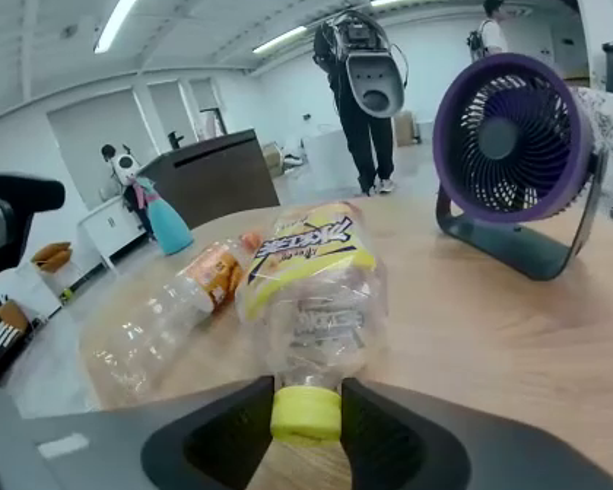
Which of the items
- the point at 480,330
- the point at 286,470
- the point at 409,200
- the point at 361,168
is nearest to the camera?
the point at 286,470

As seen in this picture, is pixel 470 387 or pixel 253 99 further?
pixel 253 99

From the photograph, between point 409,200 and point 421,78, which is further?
point 421,78

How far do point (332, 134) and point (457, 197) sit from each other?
6.710 ft

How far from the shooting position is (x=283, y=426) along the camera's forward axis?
0.250 feet

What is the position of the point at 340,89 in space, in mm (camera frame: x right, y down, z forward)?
(222, -1052, 1346)

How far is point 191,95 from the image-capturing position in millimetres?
3762

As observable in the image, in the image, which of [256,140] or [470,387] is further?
[256,140]

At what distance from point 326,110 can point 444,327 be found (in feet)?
17.81

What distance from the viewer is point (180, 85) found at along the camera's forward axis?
3543 mm

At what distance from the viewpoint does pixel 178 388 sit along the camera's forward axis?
0.16 metres

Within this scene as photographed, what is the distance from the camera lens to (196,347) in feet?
0.65

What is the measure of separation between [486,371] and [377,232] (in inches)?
8.41

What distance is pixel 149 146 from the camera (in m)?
3.25

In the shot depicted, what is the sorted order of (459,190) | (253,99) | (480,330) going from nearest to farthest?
(480,330) < (459,190) < (253,99)

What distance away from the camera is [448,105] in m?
0.19

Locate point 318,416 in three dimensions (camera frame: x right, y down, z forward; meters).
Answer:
(0.005, 0.074, 0.078)

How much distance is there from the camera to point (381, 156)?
162.4 centimetres

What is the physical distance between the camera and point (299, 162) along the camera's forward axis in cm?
454.3

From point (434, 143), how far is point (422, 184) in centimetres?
183.5

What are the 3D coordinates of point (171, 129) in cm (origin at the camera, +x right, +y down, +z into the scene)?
(-245.8, -217.9, 354.6)

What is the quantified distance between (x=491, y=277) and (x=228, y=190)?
140.3 centimetres

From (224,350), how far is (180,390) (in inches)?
2.15
